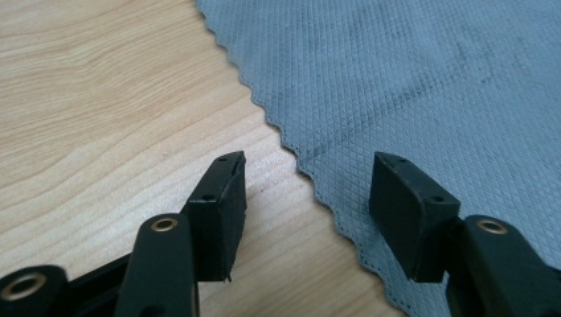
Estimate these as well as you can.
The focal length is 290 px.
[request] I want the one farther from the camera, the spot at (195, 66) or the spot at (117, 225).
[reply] the spot at (195, 66)
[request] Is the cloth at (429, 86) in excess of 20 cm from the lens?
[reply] no
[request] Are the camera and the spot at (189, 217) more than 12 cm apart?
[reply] no
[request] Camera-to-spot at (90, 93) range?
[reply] 13.4 cm
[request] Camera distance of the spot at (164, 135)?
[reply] 12.3 cm
